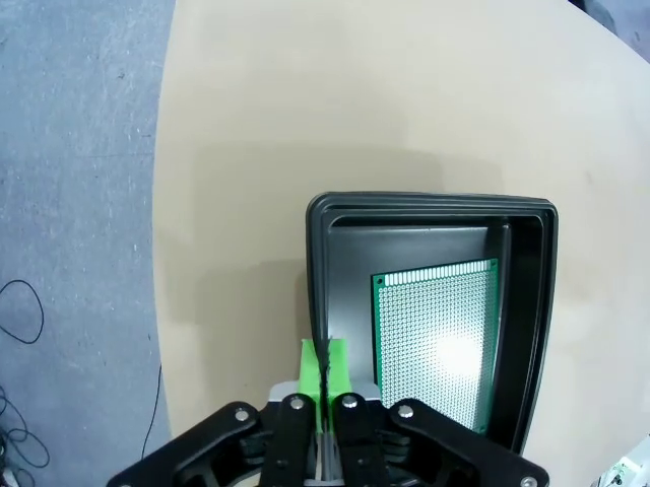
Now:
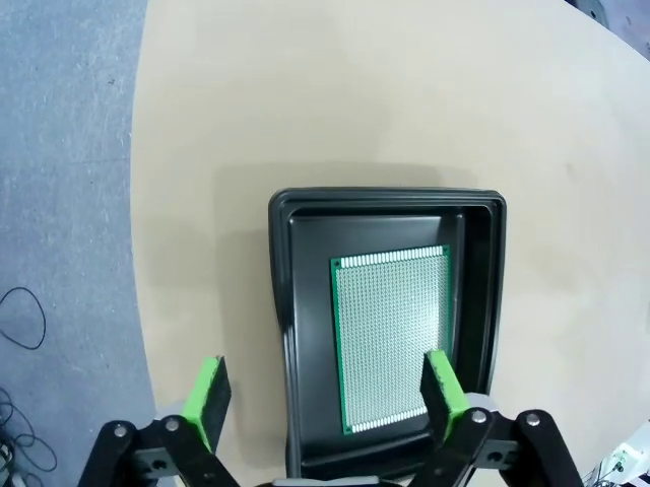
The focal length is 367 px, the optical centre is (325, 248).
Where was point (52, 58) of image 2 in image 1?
[62, 49]
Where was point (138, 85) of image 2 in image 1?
[167, 66]
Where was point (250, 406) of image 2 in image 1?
hidden
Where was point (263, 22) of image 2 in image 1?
[299, 11]
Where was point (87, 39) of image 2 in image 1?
[98, 32]
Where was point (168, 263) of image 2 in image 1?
[190, 253]
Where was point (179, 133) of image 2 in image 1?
[209, 117]
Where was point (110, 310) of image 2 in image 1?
[110, 307]
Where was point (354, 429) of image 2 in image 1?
hidden
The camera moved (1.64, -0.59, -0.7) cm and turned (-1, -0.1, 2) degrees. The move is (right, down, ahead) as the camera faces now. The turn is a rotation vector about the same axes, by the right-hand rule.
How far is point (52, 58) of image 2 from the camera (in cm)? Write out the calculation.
Match in image 1: (62, 49)
Lens distortion: too large to triangulate
Depth by eye ~ 79.6 cm
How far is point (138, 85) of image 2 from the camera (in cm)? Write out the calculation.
Match in image 1: (167, 66)
Lens distortion: too large to triangulate
Depth by eye ~ 16.7 cm
